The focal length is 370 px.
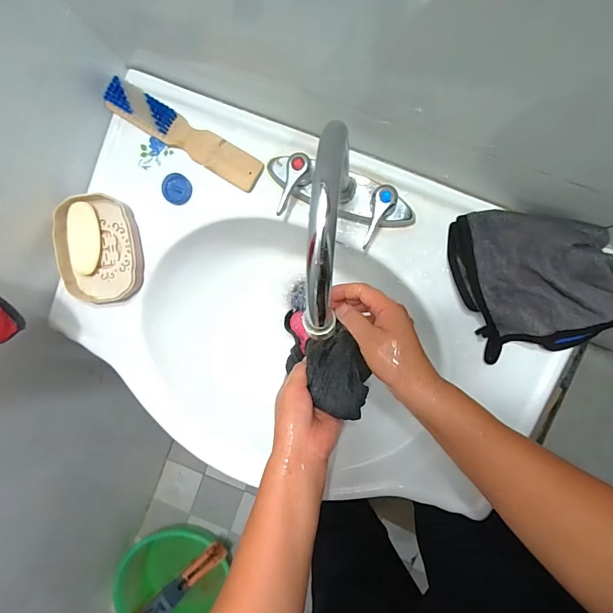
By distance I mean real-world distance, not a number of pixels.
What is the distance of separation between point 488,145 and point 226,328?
48.0 centimetres

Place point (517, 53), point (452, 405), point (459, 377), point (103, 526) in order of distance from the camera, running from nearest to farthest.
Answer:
point (452, 405) < point (459, 377) < point (517, 53) < point (103, 526)

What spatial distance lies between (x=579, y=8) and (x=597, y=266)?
0.306 metres

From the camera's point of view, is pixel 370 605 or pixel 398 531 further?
pixel 398 531

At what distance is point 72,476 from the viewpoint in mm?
1008

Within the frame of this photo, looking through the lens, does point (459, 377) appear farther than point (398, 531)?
No

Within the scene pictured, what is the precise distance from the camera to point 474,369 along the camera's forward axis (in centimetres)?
44.3

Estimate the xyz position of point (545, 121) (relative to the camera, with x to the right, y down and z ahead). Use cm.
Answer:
(31.9, -24.7, 50.0)

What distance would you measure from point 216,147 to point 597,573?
20.85 inches

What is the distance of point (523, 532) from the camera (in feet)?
0.995

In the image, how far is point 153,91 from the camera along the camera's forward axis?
453 mm

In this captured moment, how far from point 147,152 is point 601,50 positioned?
1.803 feet

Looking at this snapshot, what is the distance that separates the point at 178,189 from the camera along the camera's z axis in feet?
1.541

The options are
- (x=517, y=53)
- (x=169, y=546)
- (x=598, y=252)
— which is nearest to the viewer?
(x=598, y=252)

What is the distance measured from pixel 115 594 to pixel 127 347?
1.147 meters

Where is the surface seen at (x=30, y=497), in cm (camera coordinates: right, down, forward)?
(-67.0, 46.5, 90.8)

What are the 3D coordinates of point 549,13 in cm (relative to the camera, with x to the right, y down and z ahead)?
(29.0, -35.1, 44.8)

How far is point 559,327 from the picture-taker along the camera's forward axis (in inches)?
16.01

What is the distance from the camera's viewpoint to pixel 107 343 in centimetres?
50.0

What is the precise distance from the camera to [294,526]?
1.092ft

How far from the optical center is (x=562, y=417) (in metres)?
1.122

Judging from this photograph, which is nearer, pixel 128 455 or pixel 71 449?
pixel 71 449

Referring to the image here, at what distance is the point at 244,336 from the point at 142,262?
17.8cm
